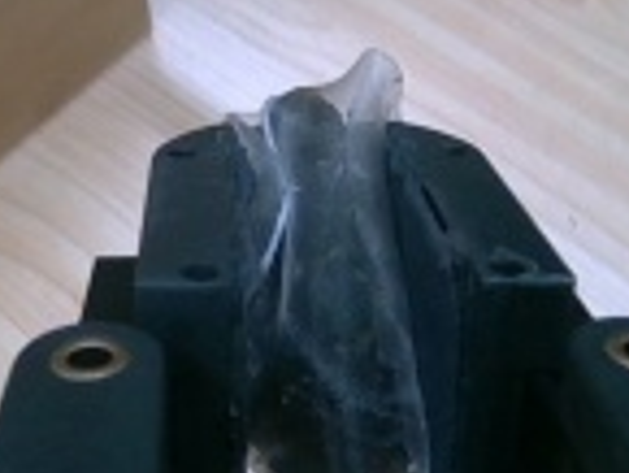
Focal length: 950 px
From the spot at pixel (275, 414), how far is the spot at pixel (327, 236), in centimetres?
1.7 centimetres
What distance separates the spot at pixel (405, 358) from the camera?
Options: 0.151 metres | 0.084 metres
0.084 metres
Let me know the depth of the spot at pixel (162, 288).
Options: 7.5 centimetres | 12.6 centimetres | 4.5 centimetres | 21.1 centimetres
7.5 centimetres
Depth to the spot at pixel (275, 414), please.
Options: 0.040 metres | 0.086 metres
0.086 metres
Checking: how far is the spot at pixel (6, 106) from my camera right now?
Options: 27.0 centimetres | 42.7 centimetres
27.0 centimetres
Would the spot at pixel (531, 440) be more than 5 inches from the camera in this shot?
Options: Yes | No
No
